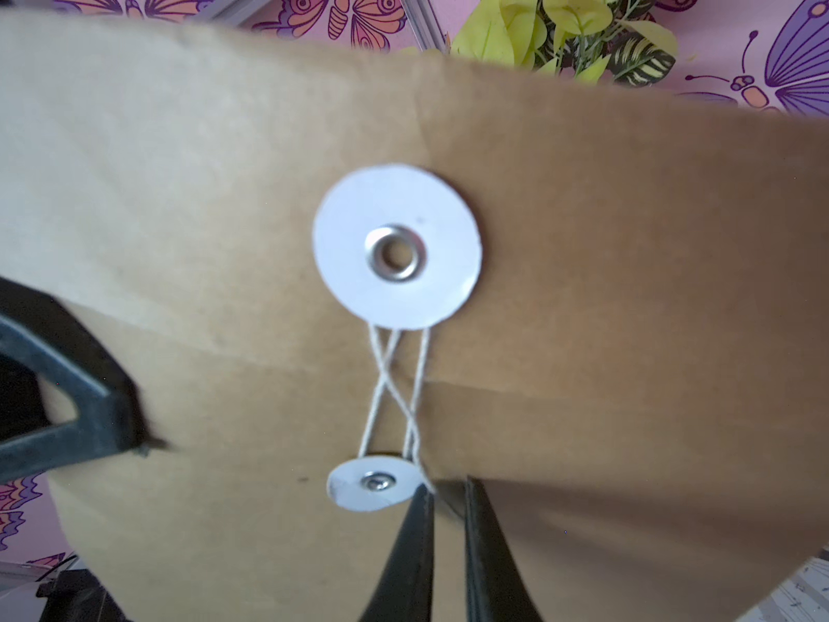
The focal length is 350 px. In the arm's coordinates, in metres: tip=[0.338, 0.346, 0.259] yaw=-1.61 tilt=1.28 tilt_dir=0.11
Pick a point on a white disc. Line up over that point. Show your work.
White disc: pixel (397, 244)
Where the gripper would land: (449, 504)
Offset right in the picture ≈ 0.022 m (as if seen from straight overhead; perspective puts the point's pixel left of the landing spot)
Offset up in the picture ≈ 0.014 m
Picture right, in the arm's axes = (cos(yaw), sin(yaw)) = (cos(-1.61), sin(-1.61)) = (-0.039, -0.999)
Picture up, in the arm's axes = (-sin(yaw), cos(yaw)) = (0.999, -0.039)
Move = offset right * picture right + offset up * picture up = 0.022 * (-0.039, -0.999) + 0.014 * (0.999, -0.039) = (0.013, -0.023) m
Target = tip + move = (0.338, 0.346) + (0.013, -0.023) = (0.351, 0.323) m
Distance to move = sqrt(0.013^2 + (-0.023)^2) = 0.026 m
Lined up to begin with (within 0.02 m)? 0.026 >= 0.02, so no
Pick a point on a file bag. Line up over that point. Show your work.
File bag: pixel (658, 242)
Where the gripper would land: (449, 504)
Offset right in the picture ≈ 0.060 m
Offset up in the picture ≈ 0.014 m
Picture right, in the arm's axes = (cos(yaw), sin(yaw)) = (cos(-1.61), sin(-1.61)) = (-0.039, -0.999)
Picture up, in the arm's axes = (-sin(yaw), cos(yaw)) = (0.999, -0.039)
Move = offset right * picture right + offset up * picture up = 0.060 * (-0.039, -0.999) + 0.014 * (0.999, -0.039) = (0.012, -0.060) m
Target = tip + move = (0.338, 0.346) + (0.012, -0.060) = (0.350, 0.286) m
Distance to move = sqrt(0.012^2 + (-0.060)^2) = 0.061 m
Lined up to begin with (within 0.02 m)? 0.061 >= 0.02, so no
